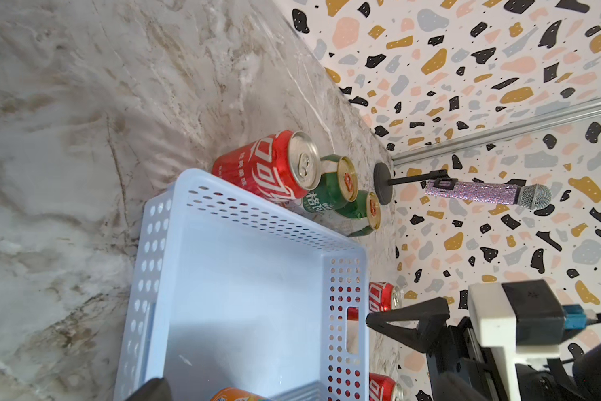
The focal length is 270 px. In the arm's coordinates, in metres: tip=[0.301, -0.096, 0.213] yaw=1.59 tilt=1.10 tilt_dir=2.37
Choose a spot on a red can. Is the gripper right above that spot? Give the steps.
Red can: pixel (272, 167)
Where the gripper would land: (91, 339)
Error right in the image ≈ 0.089 m
Error up in the image ≈ 0.137 m
Image right, in the arm's axes = (cos(yaw), sin(yaw)) = (cos(1.59), sin(1.59)) = (-0.019, 1.000)
Image up, in the arm's axes = (-sin(yaw), cos(yaw)) = (-1.000, -0.019)
Move = error right · image right + error up · image up = 0.089 · (-0.019, 1.000) + 0.137 · (-1.000, -0.019) = (-0.139, 0.086) m
Target = tip + move = (0.301, -0.096) + (-0.139, 0.086) = (0.162, -0.010) m
Length of the move = √((-0.139)² + 0.086²) = 0.163 m
Lined up (within 0.02 m)? 0.163 ≥ 0.02, so no
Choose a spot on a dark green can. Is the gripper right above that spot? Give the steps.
Dark green can: pixel (335, 191)
Where the gripper would land: (91, 339)
Error right in the image ≈ 0.186 m
Error up in the image ≈ 0.142 m
Image right, in the arm's axes = (cos(yaw), sin(yaw)) = (cos(1.59), sin(1.59)) = (-0.019, 1.000)
Image up, in the arm's axes = (-sin(yaw), cos(yaw)) = (-1.000, -0.019)
Move = error right · image right + error up · image up = 0.186 · (-0.019, 1.000) + 0.142 · (-1.000, -0.019) = (-0.146, 0.183) m
Target = tip + move = (0.301, -0.096) + (-0.146, 0.183) = (0.155, 0.087) m
Length of the move = √((-0.146)² + 0.183²) = 0.234 m
Lined up (within 0.02 m)? 0.234 ≥ 0.02, so no
